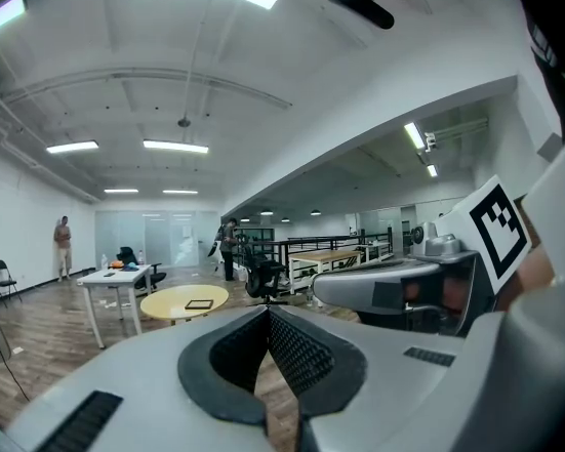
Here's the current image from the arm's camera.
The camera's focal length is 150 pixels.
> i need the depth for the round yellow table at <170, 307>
It's about 0.71 m away.
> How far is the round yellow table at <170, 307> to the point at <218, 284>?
Looks like 2.95 m.
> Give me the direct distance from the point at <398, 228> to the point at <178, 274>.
It comes to 9.07 m.
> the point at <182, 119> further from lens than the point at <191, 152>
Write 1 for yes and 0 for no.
0
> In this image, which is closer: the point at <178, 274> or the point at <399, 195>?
The point at <178, 274>, by the look of it.
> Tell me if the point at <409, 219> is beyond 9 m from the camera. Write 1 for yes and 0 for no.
0
